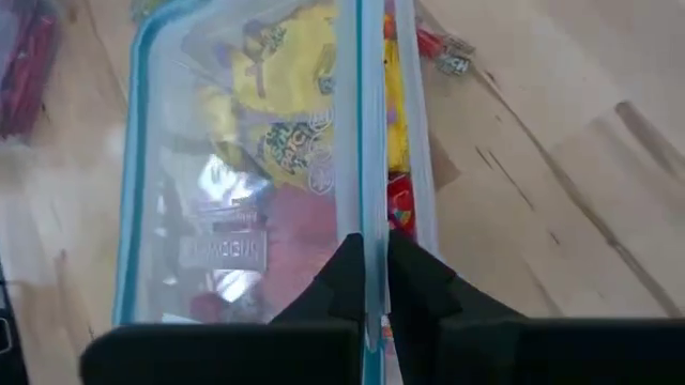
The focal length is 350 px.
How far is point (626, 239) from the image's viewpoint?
0.553ft

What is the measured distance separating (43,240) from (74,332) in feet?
0.40

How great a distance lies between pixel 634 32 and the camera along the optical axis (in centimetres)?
17.3

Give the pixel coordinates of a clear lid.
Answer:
[246, 160]

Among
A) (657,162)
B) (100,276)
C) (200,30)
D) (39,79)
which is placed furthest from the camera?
(39,79)

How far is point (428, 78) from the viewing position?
0.22 metres

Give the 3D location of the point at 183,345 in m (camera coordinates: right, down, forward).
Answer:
(-0.016, 0.015, 0.034)

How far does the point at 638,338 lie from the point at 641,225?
175 millimetres

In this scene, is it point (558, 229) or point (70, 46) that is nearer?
point (558, 229)

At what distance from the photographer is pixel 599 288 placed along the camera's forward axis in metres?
0.17

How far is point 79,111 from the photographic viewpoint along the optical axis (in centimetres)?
38.9

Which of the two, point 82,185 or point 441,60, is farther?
point 82,185

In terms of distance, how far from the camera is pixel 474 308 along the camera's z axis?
0.202 ft

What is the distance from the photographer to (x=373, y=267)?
0.303ft

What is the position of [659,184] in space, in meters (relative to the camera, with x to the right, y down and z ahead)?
(0.152, -0.004, 0.164)

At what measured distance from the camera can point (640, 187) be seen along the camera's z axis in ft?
0.55

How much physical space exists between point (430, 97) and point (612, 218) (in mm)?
116

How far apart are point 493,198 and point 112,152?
364 millimetres
